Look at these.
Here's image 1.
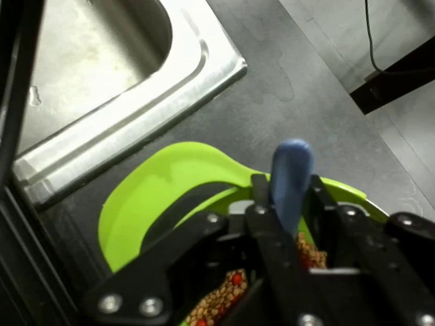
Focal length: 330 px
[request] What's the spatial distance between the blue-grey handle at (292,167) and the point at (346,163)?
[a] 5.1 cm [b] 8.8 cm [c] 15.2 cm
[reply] [c]
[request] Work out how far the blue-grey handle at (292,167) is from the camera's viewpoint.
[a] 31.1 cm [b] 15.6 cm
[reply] [b]
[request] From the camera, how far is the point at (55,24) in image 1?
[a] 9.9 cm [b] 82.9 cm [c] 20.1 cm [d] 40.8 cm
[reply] [d]
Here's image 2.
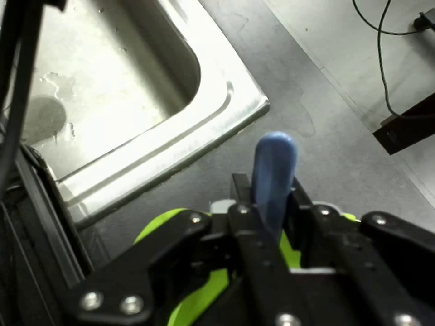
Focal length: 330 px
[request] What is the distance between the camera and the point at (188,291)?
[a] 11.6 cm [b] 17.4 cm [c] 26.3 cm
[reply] [a]
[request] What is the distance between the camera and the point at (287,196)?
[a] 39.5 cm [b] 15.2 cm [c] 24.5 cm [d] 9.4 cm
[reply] [b]
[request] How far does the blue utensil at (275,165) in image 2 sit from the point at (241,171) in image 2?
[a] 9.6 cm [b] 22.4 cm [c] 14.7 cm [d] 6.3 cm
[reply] [c]
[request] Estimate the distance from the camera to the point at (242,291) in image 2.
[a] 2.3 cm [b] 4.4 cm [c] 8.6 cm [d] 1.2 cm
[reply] [c]
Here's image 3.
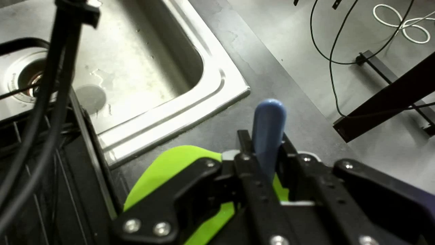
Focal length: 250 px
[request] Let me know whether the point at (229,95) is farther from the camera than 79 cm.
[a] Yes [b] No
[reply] [b]
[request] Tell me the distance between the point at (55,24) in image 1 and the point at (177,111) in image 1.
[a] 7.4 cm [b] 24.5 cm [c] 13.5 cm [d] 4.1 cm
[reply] [b]
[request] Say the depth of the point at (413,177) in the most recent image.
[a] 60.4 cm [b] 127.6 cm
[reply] [b]
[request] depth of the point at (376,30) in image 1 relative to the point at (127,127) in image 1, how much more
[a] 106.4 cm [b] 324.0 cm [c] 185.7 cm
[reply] [a]
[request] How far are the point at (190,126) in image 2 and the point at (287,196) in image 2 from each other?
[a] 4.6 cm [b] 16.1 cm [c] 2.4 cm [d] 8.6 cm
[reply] [b]
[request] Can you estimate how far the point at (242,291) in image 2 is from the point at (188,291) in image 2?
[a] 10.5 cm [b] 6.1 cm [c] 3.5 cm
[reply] [c]
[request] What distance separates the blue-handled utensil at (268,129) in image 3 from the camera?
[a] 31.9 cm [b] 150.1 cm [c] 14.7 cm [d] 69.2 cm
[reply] [c]
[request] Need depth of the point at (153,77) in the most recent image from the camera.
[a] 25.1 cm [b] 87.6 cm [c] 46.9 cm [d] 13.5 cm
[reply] [c]
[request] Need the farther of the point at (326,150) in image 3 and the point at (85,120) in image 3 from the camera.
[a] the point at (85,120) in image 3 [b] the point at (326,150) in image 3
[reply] [b]
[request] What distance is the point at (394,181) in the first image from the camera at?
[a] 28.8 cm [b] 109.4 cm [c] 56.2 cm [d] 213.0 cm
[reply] [a]
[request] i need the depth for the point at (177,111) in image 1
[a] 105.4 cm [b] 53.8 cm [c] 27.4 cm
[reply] [c]
